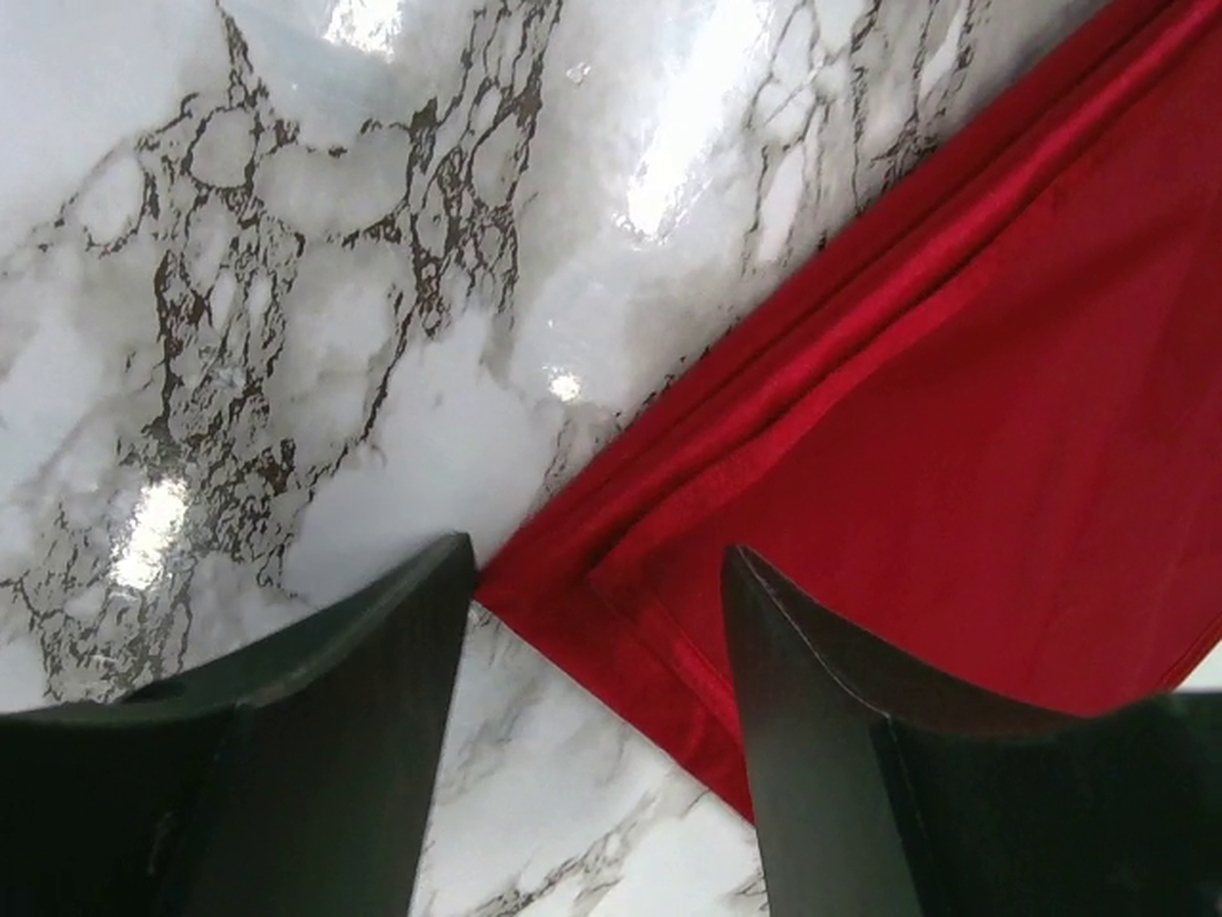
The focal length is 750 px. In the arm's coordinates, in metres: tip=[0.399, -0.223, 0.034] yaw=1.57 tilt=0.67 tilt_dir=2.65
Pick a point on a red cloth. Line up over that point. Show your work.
Red cloth: at (961, 428)
Spot straight below the gripper: (574, 549)
Offset right in the picture ≈ 0.102 m
Offset up in the picture ≈ 0.015 m
Picture right, in the arm's axes = (cos(yaw), sin(yaw)) = (cos(1.57), sin(1.57)) = (0.001, 1.000)
Picture up, in the arm's axes = (-sin(yaw), cos(yaw)) = (-1.000, 0.001)
Move = offset right × picture right + offset up × picture up = 0.102 × (0.001, 1.000) + 0.015 × (-1.000, 0.001) = (-0.015, 0.102) m
New position = tip + move = (0.399, -0.223) + (-0.015, 0.102) = (0.384, -0.121) m
Distance to move = √((-0.015)² + 0.102²) = 0.103 m
Lined up already (within 0.02 m)? 0.103 ≥ 0.02, so no
